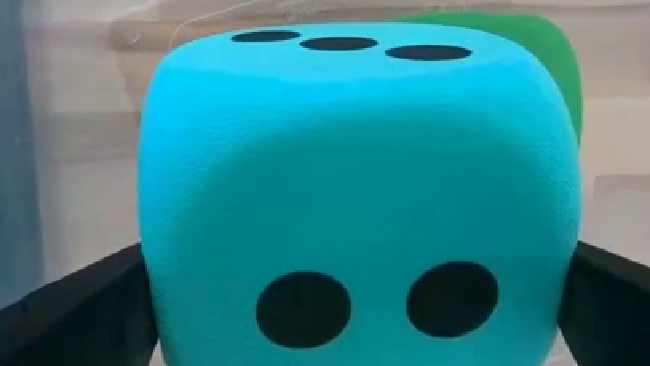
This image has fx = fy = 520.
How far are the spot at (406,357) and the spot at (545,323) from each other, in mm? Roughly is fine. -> 26 mm.
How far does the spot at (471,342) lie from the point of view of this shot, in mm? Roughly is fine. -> 95 mm.
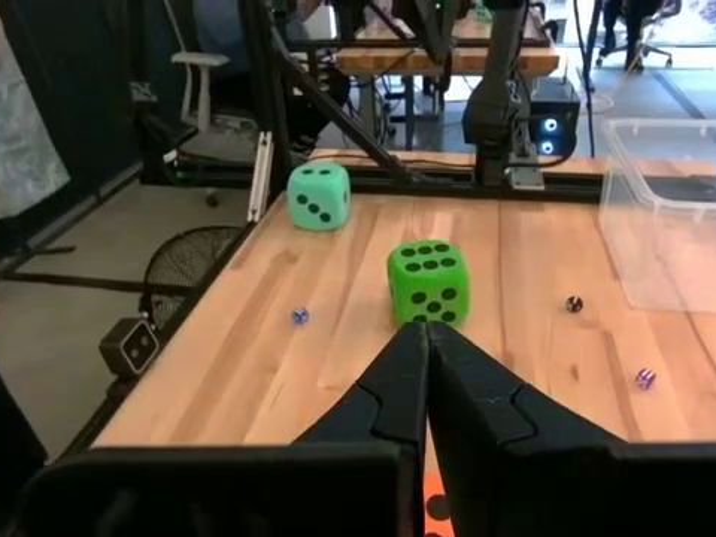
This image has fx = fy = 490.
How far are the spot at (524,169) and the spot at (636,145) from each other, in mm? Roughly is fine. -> 196 mm.
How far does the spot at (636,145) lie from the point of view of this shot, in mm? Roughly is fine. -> 626 mm.
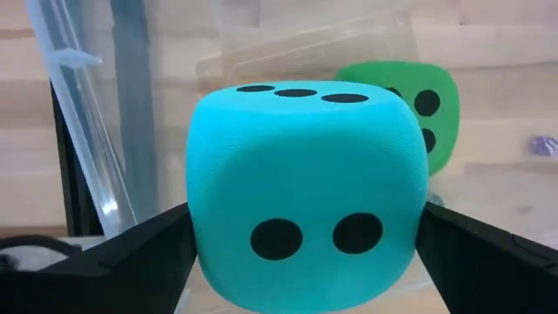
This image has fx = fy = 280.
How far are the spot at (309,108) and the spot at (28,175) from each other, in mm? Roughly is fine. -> 303 mm.
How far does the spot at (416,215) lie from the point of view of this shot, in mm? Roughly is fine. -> 89 mm.
